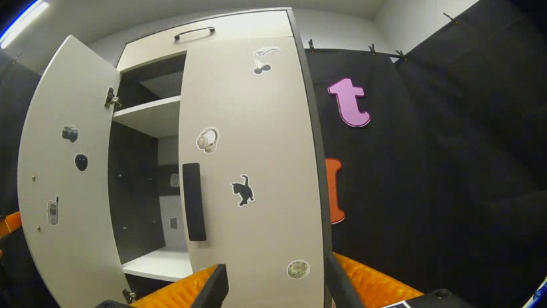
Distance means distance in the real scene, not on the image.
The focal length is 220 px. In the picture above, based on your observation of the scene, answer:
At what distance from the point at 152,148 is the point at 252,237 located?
1.924ft

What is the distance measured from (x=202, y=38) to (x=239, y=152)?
0.372 meters

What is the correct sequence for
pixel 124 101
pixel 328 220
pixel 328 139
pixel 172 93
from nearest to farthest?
pixel 328 220 → pixel 124 101 → pixel 172 93 → pixel 328 139

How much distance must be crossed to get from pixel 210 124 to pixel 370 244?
902 millimetres

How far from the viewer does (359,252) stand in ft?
2.711

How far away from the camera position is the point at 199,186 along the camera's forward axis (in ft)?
1.117

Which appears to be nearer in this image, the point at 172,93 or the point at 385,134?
the point at 172,93

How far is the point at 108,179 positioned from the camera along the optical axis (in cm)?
44.4

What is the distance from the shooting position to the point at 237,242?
345 millimetres

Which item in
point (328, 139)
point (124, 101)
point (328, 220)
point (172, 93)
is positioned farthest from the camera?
point (328, 139)

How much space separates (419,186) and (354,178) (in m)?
0.379

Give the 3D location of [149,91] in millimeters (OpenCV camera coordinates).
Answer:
(-452, -271, 658)

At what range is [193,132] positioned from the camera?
387 millimetres

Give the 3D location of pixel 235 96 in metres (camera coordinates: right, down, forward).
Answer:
(-0.074, -0.131, 0.405)

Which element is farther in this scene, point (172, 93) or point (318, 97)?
point (318, 97)

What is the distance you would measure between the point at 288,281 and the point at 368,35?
2214 mm

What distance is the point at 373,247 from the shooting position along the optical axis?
82.6 cm

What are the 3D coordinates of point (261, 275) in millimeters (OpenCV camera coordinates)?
(-21, 256, 333)

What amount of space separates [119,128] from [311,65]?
94.2 centimetres

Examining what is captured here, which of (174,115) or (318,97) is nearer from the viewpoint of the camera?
(174,115)

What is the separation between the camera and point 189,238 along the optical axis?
32.2cm

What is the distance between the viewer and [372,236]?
0.835m

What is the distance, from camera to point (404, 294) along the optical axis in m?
0.068
